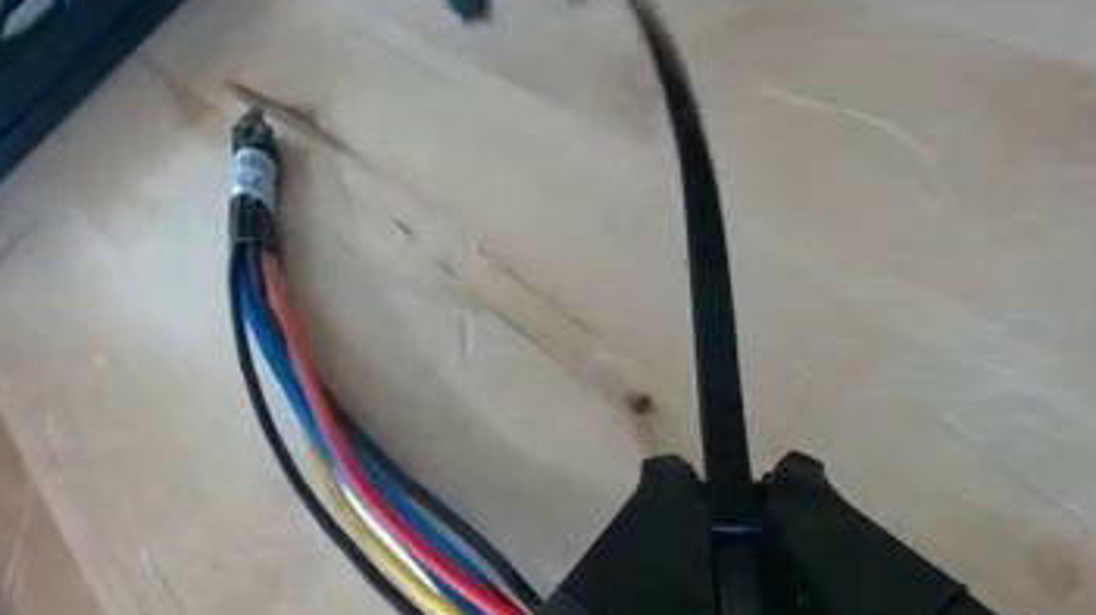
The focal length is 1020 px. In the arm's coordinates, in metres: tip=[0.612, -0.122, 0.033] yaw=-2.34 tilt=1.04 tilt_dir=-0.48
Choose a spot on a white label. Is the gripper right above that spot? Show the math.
White label: pixel (251, 163)
Going straight down, the gripper lands at: (829, 602)
Gap right in the picture ≈ -0.120 m
Gap up in the picture ≈ 0.119 m
Picture right, in the arm's axes = (cos(yaw), sin(yaw)) = (cos(-2.34), sin(-2.34)) = (-0.696, -0.718)
Picture up, in the arm's axes = (-sin(yaw), cos(yaw)) = (0.718, -0.696)
Move = gap right * picture right + gap up * picture up = -0.120 * (-0.696, -0.718) + 0.119 * (0.718, -0.696) = (0.169, 0.003) m
New position = tip + move = (0.612, -0.122) + (0.169, 0.003) = (0.781, -0.119) m
Length of the move = sqrt(0.169^2 + 0.003^2) = 0.169 m
Lined up (within 0.02 m)? 0.169 >= 0.02, so no
